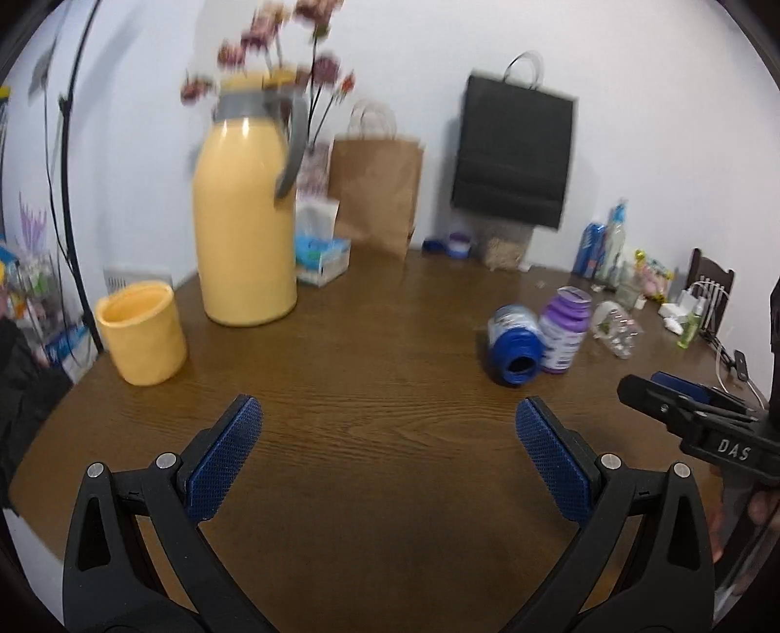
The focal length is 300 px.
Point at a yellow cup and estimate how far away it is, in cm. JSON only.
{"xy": [139, 324], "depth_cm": 20.8}
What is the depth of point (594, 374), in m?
0.342
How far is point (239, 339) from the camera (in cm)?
33.1
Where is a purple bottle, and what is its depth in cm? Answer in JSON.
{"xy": [564, 319], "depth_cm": 31.2}
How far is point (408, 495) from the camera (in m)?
0.191
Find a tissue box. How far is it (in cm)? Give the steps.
Location: (321, 260)
Edges: (320, 287), (323, 240)
Apparent size = √((323 - 320)² + (287 - 240)²) = 47 px
Physical size ≈ 7.9 cm
Depth = focal length · physical size / apparent size = 300 · 7.9 / 47 = 50.4 cm
